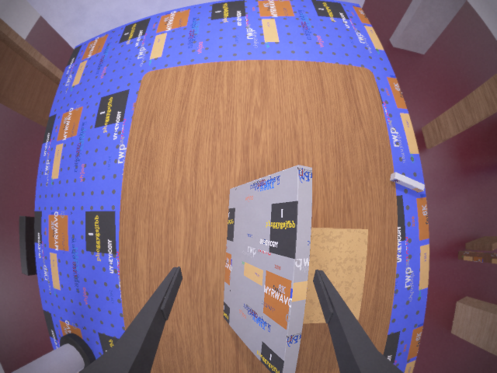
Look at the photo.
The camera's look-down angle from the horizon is 80 degrees.
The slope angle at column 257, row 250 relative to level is 62 degrees.
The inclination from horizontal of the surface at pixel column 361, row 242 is 0 degrees.
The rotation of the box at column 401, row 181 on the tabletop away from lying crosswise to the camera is 18 degrees.
